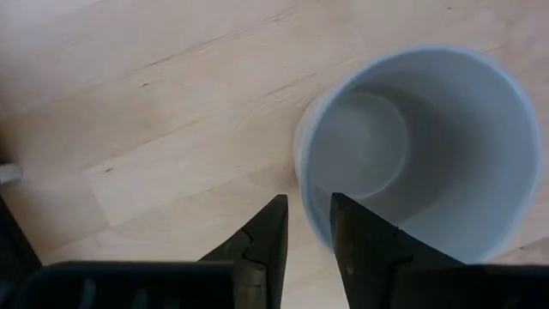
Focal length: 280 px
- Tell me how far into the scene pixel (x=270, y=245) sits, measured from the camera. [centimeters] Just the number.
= 6.6
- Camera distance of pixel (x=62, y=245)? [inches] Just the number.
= 8.1
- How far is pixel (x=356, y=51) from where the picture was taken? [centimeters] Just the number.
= 19.5
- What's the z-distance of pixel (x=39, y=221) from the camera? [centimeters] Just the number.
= 20.0
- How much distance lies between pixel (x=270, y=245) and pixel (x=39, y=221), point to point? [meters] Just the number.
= 0.220
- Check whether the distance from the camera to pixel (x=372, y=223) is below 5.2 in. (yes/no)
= Yes.
